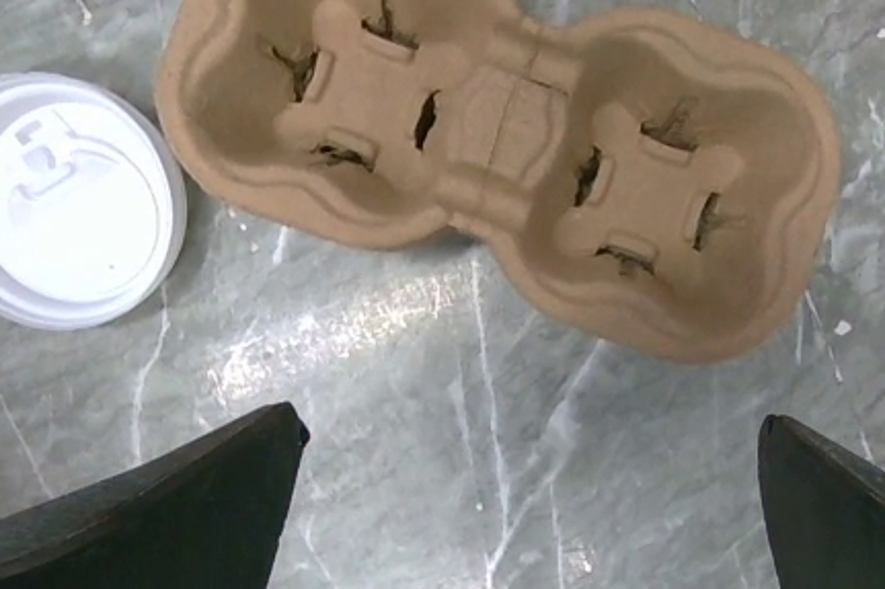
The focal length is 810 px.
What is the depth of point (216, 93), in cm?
25.6
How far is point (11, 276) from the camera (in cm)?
31.1
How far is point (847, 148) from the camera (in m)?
0.327
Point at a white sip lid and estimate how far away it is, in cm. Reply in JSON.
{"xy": [52, 200], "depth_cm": 30.4}
